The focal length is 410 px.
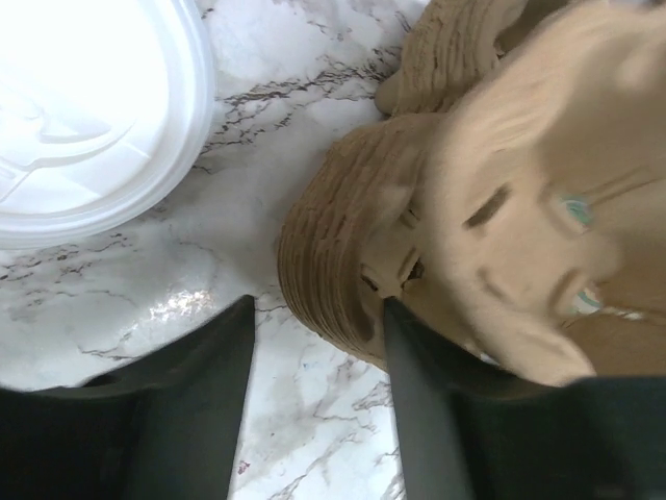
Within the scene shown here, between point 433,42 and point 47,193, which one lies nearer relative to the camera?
point 47,193

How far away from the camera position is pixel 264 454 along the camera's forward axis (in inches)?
9.22

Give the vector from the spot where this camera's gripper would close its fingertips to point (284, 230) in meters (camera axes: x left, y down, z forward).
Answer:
(0.015, -0.029, 0.018)

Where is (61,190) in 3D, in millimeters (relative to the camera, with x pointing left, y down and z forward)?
(73, -17, 107)

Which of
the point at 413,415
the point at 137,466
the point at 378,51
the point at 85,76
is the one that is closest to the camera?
the point at 137,466

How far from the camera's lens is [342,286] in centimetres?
14.2

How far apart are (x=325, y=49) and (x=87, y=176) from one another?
151 mm

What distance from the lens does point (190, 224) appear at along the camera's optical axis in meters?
0.188

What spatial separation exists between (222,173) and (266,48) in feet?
0.214

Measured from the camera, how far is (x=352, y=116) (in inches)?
9.23

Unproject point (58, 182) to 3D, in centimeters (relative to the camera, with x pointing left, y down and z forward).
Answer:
(7.4, -1.9, 10.7)

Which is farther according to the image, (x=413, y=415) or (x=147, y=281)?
(x=147, y=281)

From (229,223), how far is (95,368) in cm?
8.6

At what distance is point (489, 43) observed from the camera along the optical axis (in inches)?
6.54

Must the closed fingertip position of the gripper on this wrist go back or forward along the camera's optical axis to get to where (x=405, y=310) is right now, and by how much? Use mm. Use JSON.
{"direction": "back", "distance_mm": 24}

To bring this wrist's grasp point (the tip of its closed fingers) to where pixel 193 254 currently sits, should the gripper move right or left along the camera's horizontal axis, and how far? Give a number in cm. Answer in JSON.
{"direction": "left", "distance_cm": 6.1}

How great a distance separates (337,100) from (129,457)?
0.677 ft

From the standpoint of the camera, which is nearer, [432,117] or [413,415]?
[413,415]

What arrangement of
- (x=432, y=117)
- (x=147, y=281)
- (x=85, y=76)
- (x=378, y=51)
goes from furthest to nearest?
1. (x=378, y=51)
2. (x=147, y=281)
3. (x=432, y=117)
4. (x=85, y=76)

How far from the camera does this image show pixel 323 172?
16.8 centimetres

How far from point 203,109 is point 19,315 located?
0.109m

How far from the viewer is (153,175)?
4.69 inches

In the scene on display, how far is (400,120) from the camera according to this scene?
15.8 centimetres

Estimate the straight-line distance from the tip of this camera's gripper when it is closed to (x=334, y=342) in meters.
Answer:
0.026

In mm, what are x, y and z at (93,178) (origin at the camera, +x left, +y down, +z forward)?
(68, -21, 112)

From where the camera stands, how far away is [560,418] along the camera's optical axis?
0.119 ft
